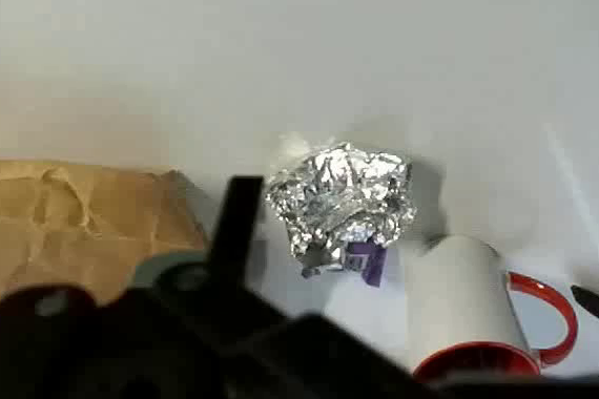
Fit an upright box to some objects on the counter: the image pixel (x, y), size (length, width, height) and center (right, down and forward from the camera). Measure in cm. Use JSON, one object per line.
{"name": "purple wrapper", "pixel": [367, 258], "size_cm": [3.4, 2.9, 2.5], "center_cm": [4.9, 4.1, 58.2]}

